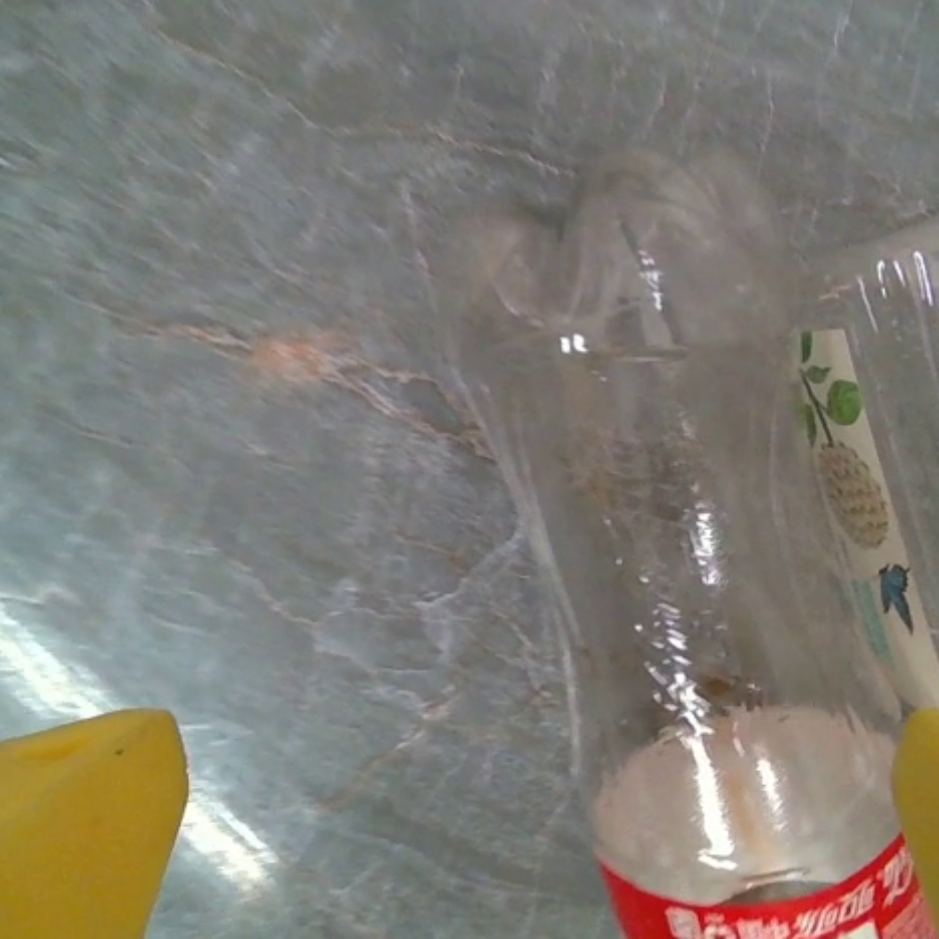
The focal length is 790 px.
**Question:** If this photo were rotated a quarter turn counterclockwise, would the bottle located at (624, 348) end up above or below the red label located at (879, 903)?
**Answer:** Below.

**Question:** Would moving the gripper leftward in the image take it from the bottle located at (624, 348) toward the red label located at (879, 903)?
**Answer:** No.

